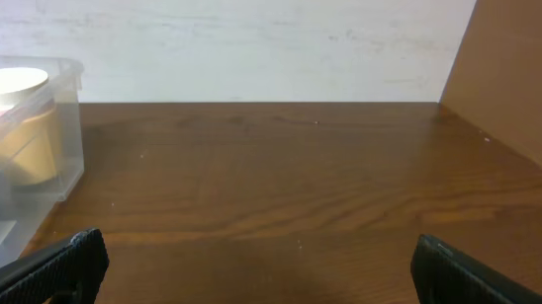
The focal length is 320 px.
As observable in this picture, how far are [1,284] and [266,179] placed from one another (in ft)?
1.191

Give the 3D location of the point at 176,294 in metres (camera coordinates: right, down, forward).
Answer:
(-0.080, 0.121, 0.271)

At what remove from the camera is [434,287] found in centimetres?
8.6

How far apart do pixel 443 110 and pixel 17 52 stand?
2.608 feet

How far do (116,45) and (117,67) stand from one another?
0.038 m

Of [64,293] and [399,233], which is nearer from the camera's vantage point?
[64,293]

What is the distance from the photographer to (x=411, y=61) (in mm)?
651

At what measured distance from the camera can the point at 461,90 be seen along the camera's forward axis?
0.659m

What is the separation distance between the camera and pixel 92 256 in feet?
0.286

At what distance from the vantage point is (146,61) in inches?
21.34

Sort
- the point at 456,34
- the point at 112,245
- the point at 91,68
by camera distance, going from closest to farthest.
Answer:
the point at 112,245
the point at 91,68
the point at 456,34

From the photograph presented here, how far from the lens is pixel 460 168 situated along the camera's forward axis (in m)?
0.491

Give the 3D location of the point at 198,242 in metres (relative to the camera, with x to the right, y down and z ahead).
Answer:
(-0.073, 0.091, 0.321)

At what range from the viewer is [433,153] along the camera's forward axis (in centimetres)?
52.2

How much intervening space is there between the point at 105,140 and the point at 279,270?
0.326 metres

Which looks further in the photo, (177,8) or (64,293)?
(177,8)

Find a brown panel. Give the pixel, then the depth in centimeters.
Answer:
(525, 82), 53.5 centimeters

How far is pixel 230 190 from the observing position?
39.4 cm
